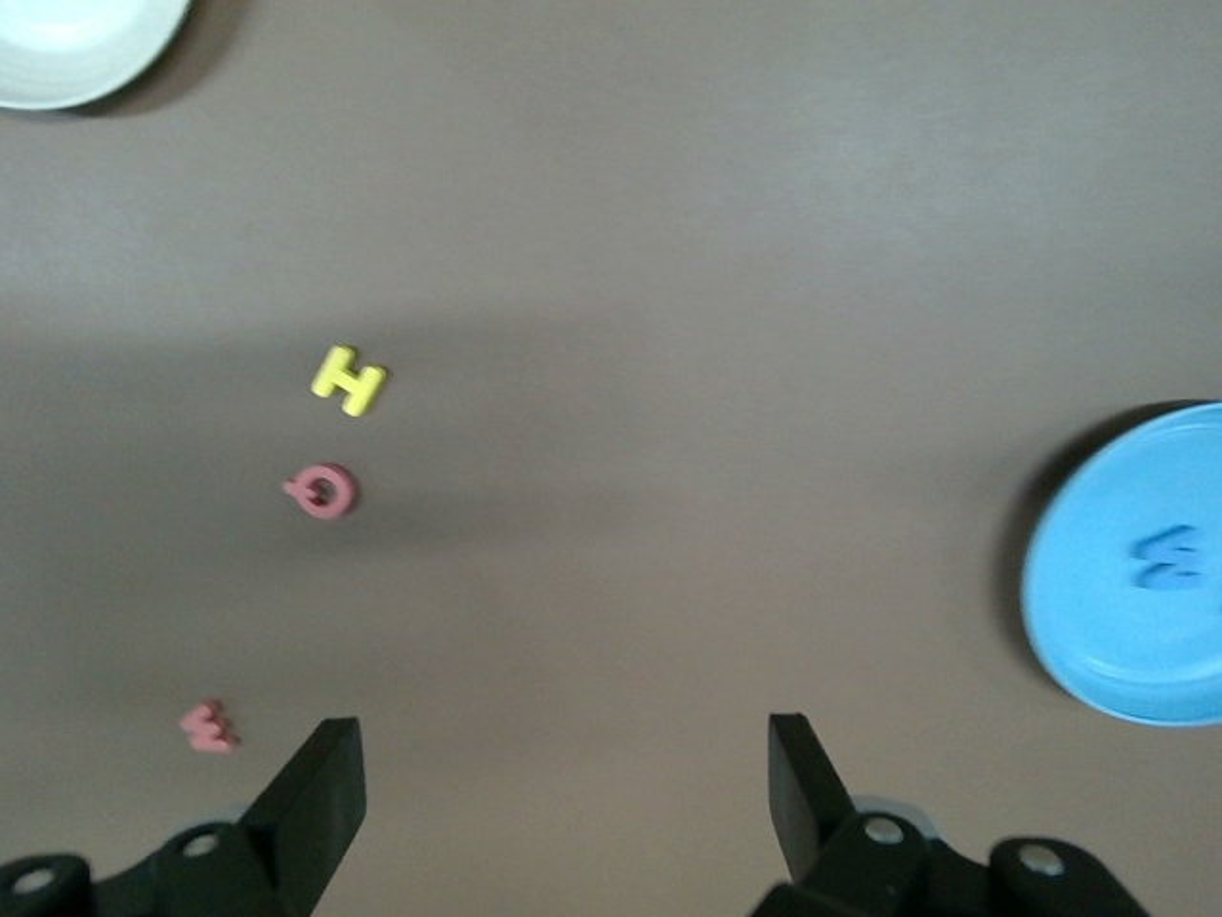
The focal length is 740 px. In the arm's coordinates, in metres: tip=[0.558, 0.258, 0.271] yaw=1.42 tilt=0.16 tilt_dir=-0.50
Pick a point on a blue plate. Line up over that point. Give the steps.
Blue plate: at (1121, 574)
Going straight down, the gripper lands at: (617, 440)
Offset right in the image ≈ 0.299 m
Offset up in the image ≈ -0.081 m
Image right, in the arm's axes = (cos(yaw), sin(yaw)) = (cos(1.42), sin(1.42)) = (0.150, 0.989)
Image up, in the arm's axes = (-sin(yaw), cos(yaw)) = (-0.989, 0.150)
Move = offset right × image right + offset up × image up = 0.299 × (0.150, 0.989) + (-0.081) × (-0.989, 0.150) = (0.125, 0.284) m
Goal = tip + move = (0.558, 0.258) + (0.125, 0.284) = (0.683, 0.542) m
Length of the move = √(0.125² + 0.284²) = 0.310 m
Already lined up (within 0.02 m)? 0.310 ≥ 0.02, so no
